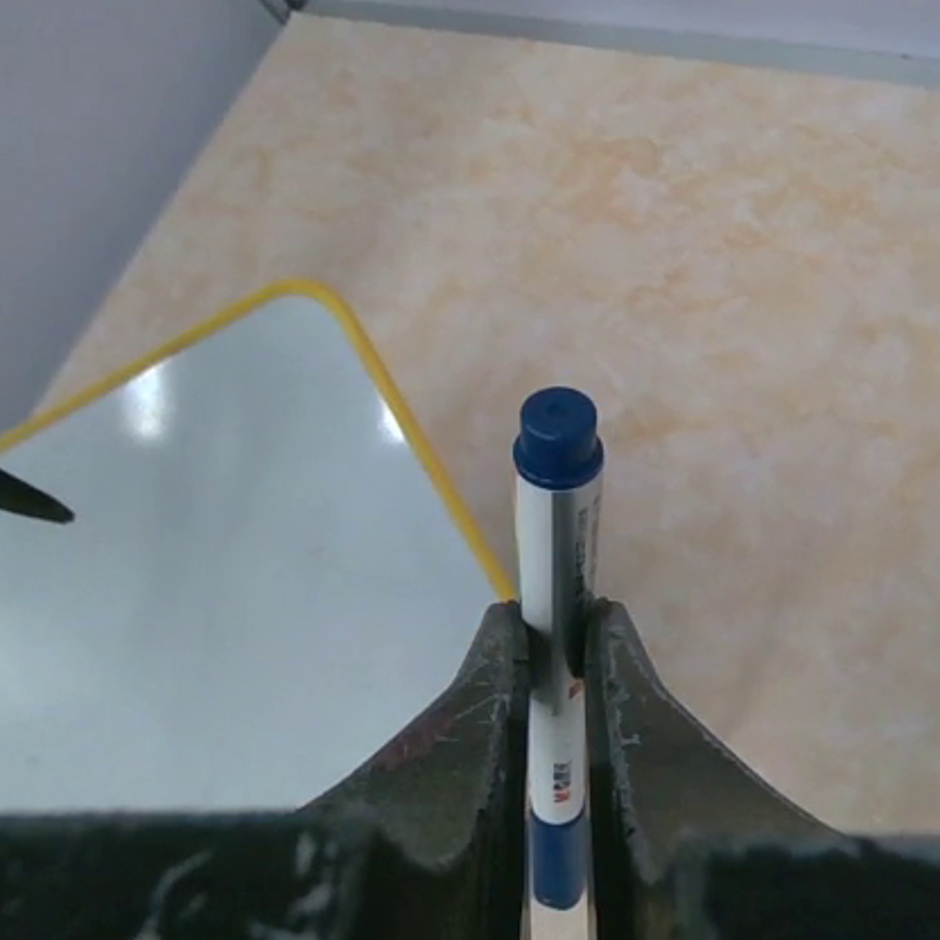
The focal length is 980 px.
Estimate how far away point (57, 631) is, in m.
0.468
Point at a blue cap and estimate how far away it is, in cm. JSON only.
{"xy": [556, 446], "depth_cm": 10.9}
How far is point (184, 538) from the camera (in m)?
0.438
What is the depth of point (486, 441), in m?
0.610
